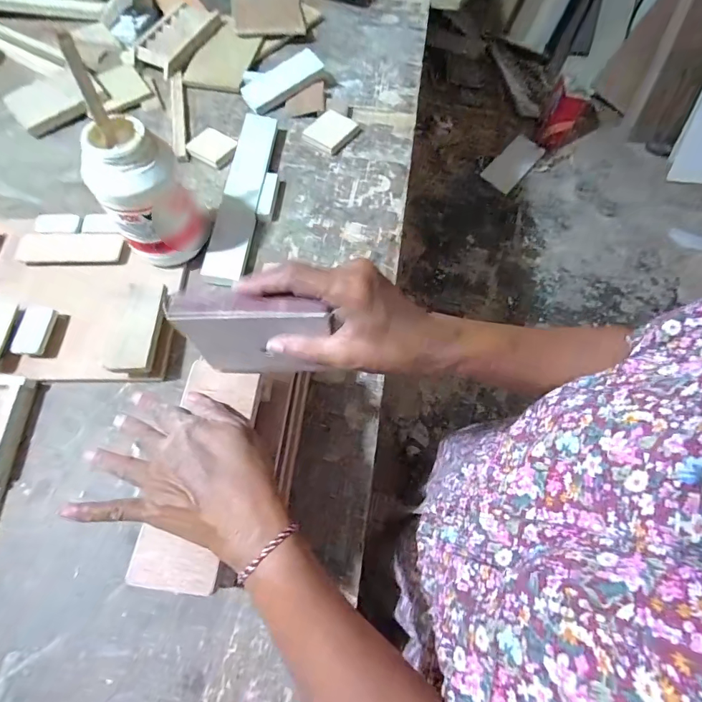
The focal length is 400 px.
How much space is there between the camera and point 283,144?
2.174 ft

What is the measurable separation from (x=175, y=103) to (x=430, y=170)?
1653 millimetres

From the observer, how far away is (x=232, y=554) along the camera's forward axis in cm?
23.8

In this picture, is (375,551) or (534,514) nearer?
(534,514)

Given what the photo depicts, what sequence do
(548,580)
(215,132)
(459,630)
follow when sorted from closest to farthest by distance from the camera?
(548,580)
(459,630)
(215,132)

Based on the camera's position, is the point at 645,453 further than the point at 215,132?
No

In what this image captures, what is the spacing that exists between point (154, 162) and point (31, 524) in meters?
0.40

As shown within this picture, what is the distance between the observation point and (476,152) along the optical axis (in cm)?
213.1

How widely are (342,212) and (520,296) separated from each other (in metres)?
1.28

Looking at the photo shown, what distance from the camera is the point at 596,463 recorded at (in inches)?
9.09

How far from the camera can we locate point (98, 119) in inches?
16.36

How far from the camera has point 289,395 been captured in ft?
1.19

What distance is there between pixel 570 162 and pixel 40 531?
2408 mm

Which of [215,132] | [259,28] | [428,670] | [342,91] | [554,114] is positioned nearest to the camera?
[428,670]

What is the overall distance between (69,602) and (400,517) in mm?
496

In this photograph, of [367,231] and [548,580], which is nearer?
[548,580]

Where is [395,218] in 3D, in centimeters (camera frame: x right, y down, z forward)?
(6.7, -20.0, 60.3)

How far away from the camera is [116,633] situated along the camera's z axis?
1.234ft

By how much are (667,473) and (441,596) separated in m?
0.16

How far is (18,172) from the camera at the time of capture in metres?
0.64

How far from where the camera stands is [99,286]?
0.53 meters

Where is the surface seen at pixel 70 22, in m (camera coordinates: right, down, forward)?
(-0.579, -0.678, 0.828)

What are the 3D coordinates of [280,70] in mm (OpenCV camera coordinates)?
(-131, -521, 745)
